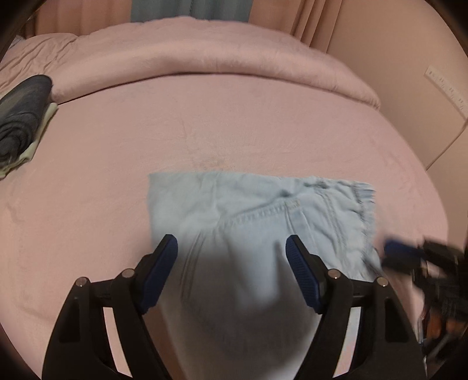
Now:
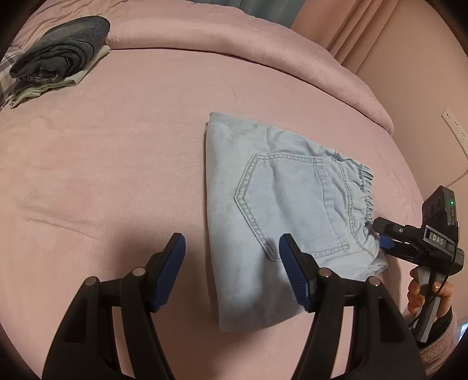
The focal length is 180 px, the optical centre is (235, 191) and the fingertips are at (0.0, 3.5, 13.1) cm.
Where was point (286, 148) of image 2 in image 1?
[242, 207]
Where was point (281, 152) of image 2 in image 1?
[235, 216]
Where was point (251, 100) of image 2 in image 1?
[206, 129]
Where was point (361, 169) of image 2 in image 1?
[357, 189]
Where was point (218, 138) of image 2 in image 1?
[155, 216]
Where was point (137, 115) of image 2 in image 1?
[81, 194]
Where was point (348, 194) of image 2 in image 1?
[339, 238]
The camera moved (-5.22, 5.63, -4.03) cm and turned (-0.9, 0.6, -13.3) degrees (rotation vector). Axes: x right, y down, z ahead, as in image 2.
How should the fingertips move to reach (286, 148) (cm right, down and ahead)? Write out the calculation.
Same point in image 1: (242, 207)
Lens distortion: small
Corrected for the turn = (242, 207) rotated by (0.9, -0.6, 13.3) degrees = (237, 205)
Disparity in y = 205 − 148 = 57 px
Pixels from centre = 205 − 191 = 14 px
Depth = (focal length × move down − pixels from centre × move ahead) ÷ disparity = (180 × 5.63 − 14 × (-4.03)) ÷ 57 = (1013.4 − (-56.42)) ÷ 57 = 1069.82 ÷ 57 = 18.8 cm
Right of the camera ≈ 5.6 cm
Down from the camera ≈ -4.7 cm
From the fingertips = (right, down, depth) − fingertips = (5.6, -4.7, 18.8) − (0.0, 3.5, 13.1) = (5.6, -8.2, 5.7) cm
Between the fingers? no
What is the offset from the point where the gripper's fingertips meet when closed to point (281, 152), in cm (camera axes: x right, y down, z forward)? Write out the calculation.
Same point in image 1: (235, 216)
Lens distortion: small
Corrected for the turn = (235, 216) rotated by (0.9, -0.6, 13.3) degrees = (228, 212)
Disparity in y = 212 − 152 = 60 px
Pixels from centre = 212 − 191 = 21 px
Depth = (focal length × move down − pixels from centre × move ahead) ÷ disparity = (180 × 5.63 − 21 × (-4.03)) ÷ 60 = (1013.4 − (-84.63)) ÷ 60 = 1098.03 ÷ 60 = 18.3 cm
Right of the camera ≈ 4.8 cm
Down from the camera ≈ -4.1 cm
From the fingertips = (right, down, depth) − fingertips = (4.8, -4.1, 18.3) − (0.0, 3.5, 13.1) = (4.8, -7.6, 5.2) cm
Between the fingers? no
